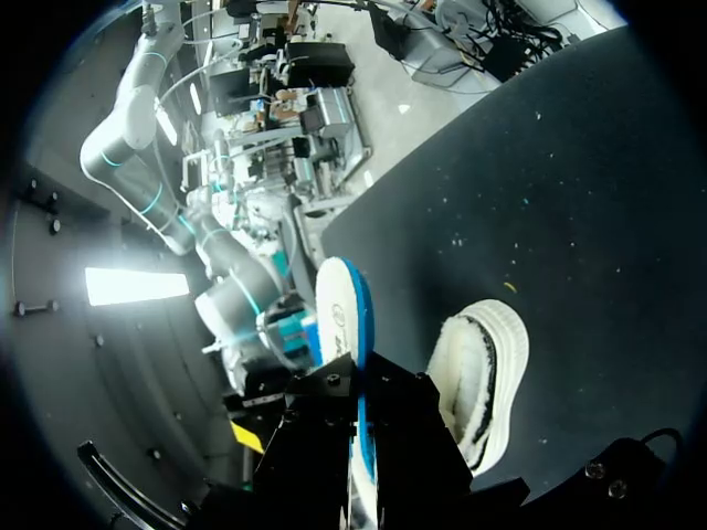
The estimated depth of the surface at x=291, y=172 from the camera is 330 cm.
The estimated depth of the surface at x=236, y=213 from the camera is 204 cm.
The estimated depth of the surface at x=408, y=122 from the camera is 117 cm.
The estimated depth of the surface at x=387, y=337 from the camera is 45 cm.
